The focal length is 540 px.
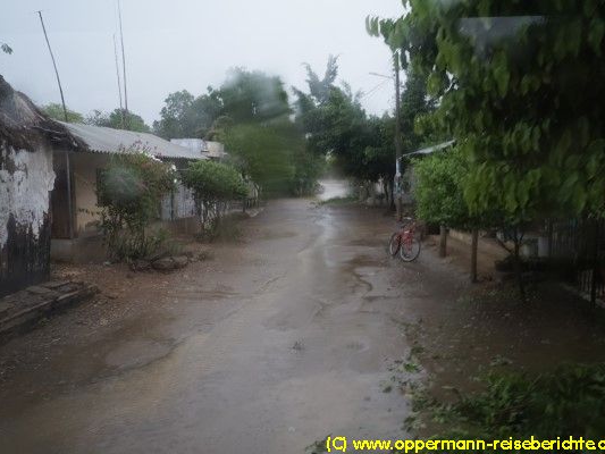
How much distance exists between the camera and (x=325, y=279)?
10.7 meters

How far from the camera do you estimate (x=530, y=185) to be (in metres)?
2.44

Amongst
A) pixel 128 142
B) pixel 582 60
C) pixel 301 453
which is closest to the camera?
pixel 582 60

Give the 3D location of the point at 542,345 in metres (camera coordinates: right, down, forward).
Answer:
(2.70, 1.34, 6.06)

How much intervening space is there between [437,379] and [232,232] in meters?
12.3

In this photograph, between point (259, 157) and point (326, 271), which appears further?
point (326, 271)

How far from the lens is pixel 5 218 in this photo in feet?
27.2

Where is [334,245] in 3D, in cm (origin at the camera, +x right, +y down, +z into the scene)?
(93, 55, 1563)

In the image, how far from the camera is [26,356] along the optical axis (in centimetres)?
634

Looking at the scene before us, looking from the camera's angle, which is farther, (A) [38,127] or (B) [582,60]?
(A) [38,127]

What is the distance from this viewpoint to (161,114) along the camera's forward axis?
129 feet

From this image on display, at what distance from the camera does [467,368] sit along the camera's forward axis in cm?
556

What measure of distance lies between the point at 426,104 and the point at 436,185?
15340 millimetres

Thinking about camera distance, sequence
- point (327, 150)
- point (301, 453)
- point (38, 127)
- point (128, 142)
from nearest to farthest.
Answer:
point (301, 453), point (38, 127), point (128, 142), point (327, 150)

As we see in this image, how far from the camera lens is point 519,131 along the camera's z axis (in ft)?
8.57

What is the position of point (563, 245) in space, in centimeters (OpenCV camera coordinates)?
(390, 28, 801)

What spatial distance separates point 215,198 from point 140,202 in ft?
17.6

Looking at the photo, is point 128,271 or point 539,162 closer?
point 539,162

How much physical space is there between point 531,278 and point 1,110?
840 cm

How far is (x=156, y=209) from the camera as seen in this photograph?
12.0 meters

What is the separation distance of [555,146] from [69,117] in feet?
137

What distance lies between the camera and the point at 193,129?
37475mm

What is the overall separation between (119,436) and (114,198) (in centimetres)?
756
